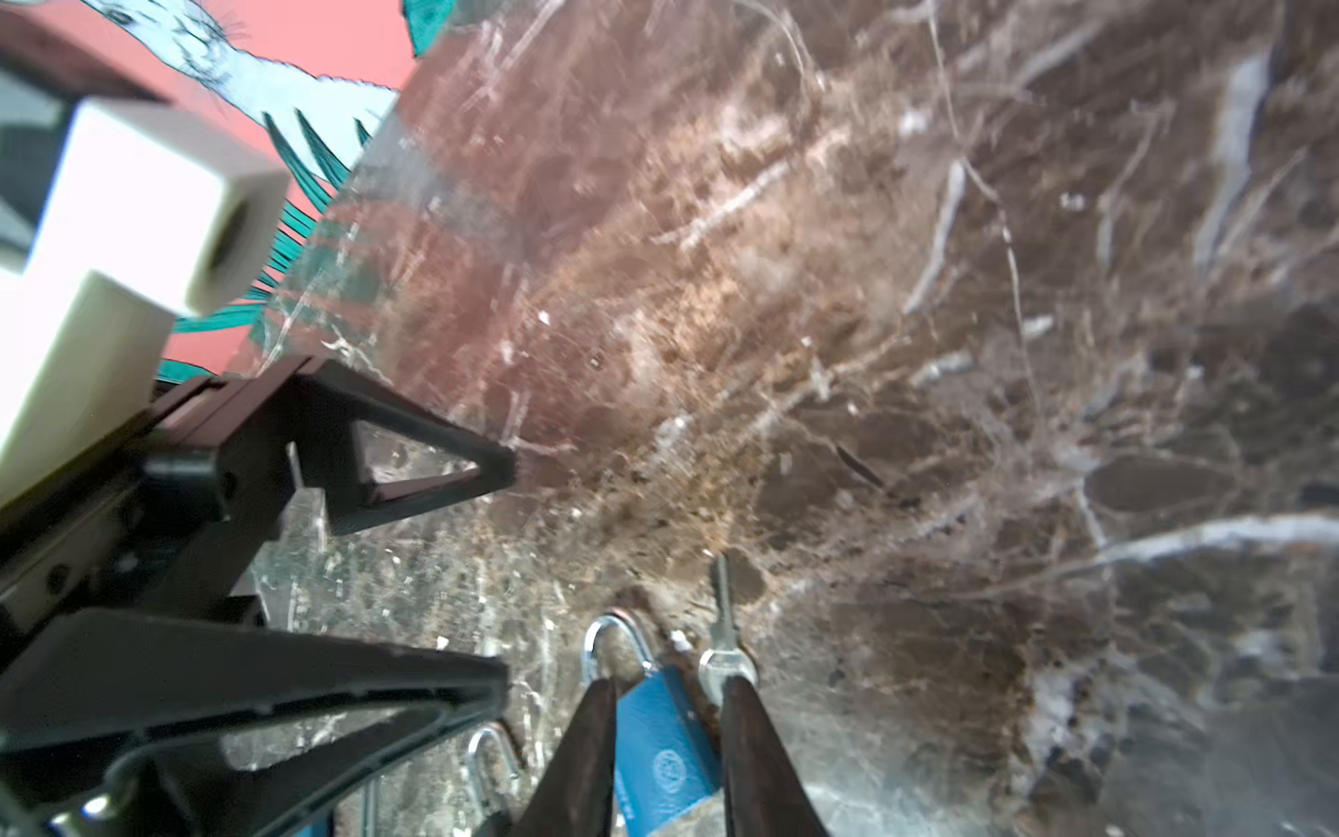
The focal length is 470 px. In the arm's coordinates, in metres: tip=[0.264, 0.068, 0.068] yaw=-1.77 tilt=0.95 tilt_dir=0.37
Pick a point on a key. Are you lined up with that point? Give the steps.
Key: pixel (722, 660)
Spot straight below the gripper: (776, 663)
Error right in the picture ~ -0.018 m
Error up in the picture ~ -0.001 m
Picture right, in the arm's axes = (cos(yaw), sin(yaw)) = (cos(-1.77), sin(-1.77)) = (-0.198, -0.980)
Picture up, in the arm's axes = (-sin(yaw), cos(yaw)) = (0.980, -0.198)
Move = error right * picture right + error up * picture up = -0.018 * (-0.198, -0.980) + (-0.001) * (0.980, -0.198) = (0.003, 0.018) m
Target = tip + move = (0.264, 0.068) + (0.003, 0.018) = (0.267, 0.086) m
Distance to move = sqrt(0.003**2 + 0.018**2) = 0.018 m
Lined up (within 0.02 m)? 0.018 < 0.02, so yes
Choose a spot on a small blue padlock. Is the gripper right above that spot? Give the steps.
Small blue padlock: pixel (667, 765)
Spot straight below the gripper: (776, 663)
Error right in the picture ~ -0.030 m
Error up in the picture ~ -0.027 m
Picture right, in the arm's axes = (cos(yaw), sin(yaw)) = (cos(-1.77), sin(-1.77)) = (-0.198, -0.980)
Picture up, in the arm's axes = (-sin(yaw), cos(yaw)) = (0.980, -0.198)
Move = error right * picture right + error up * picture up = -0.030 * (-0.198, -0.980) + (-0.027) * (0.980, -0.198) = (-0.021, 0.035) m
Target = tip + move = (0.264, 0.068) + (-0.021, 0.035) = (0.243, 0.103) m
Distance to move = sqrt((-0.021)**2 + 0.035**2) = 0.041 m
Lined up (within 0.02 m)? 0.041 >= 0.02, so no
